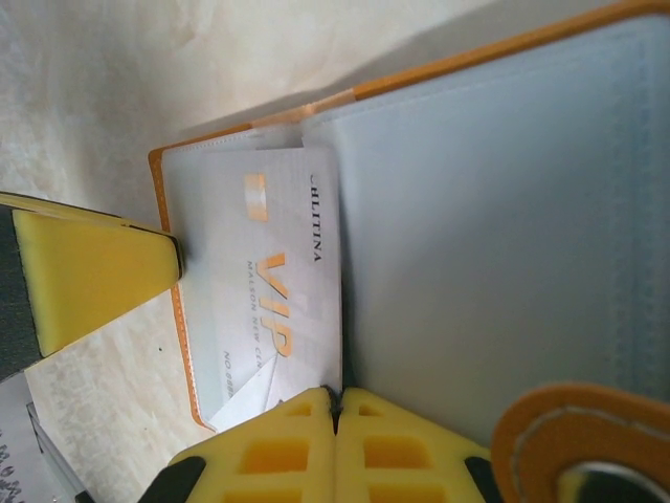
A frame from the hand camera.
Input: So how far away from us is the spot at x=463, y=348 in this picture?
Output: Approximately 77 mm.
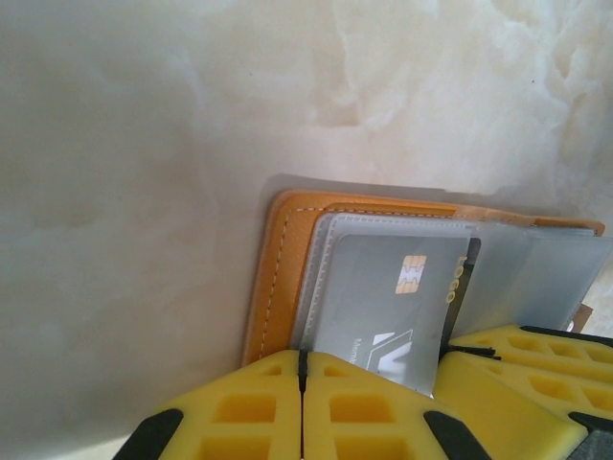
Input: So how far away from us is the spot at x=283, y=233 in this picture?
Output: Approximately 81 mm.
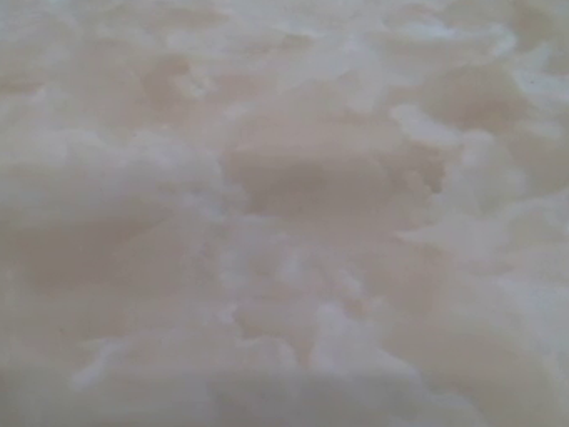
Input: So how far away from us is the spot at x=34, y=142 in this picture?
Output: Approximately 215 mm.
